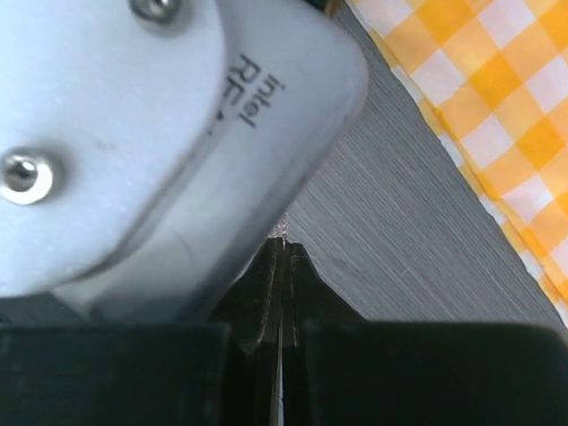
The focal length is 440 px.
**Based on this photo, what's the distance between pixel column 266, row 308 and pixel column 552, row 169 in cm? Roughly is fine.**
From pixel column 266, row 308 to pixel column 552, row 169 it is 26 cm.

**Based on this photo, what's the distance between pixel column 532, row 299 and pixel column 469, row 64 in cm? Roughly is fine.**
From pixel column 532, row 299 to pixel column 469, row 64 it is 17 cm.

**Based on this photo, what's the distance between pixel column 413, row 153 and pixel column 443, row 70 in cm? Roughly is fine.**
From pixel column 413, row 153 to pixel column 443, row 70 it is 5 cm.

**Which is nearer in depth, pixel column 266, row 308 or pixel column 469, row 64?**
Comparing pixel column 266, row 308 with pixel column 469, row 64, the nearer to the camera is pixel column 266, row 308.

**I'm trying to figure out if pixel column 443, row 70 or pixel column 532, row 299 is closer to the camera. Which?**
Weighing pixel column 443, row 70 against pixel column 532, row 299 for camera distance, the nearer is pixel column 443, row 70.

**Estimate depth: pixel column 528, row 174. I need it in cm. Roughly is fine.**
The depth of pixel column 528, row 174 is 27 cm.

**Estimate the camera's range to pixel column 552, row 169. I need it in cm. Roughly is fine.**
From the lens, pixel column 552, row 169 is about 27 cm away.

